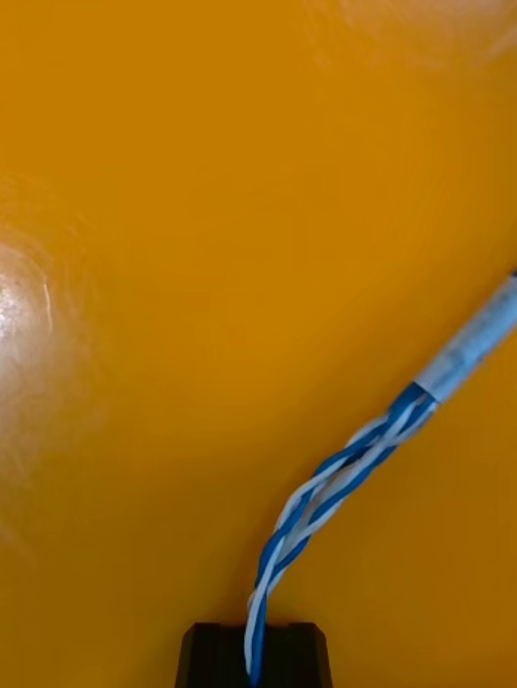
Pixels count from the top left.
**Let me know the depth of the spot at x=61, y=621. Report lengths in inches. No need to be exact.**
4 in.

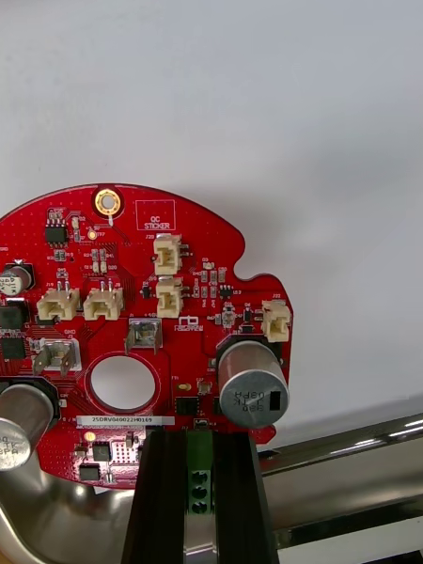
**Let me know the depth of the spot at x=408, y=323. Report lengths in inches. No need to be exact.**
6 in.

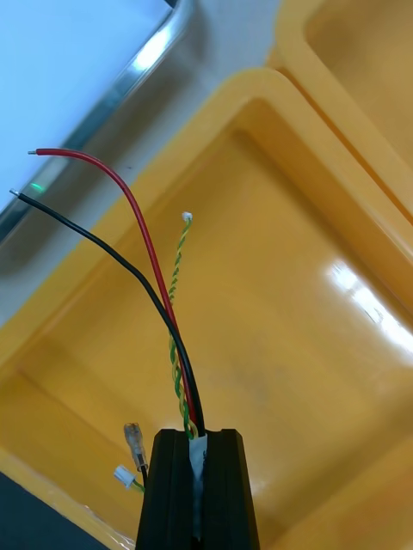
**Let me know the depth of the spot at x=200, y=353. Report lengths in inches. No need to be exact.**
11 in.

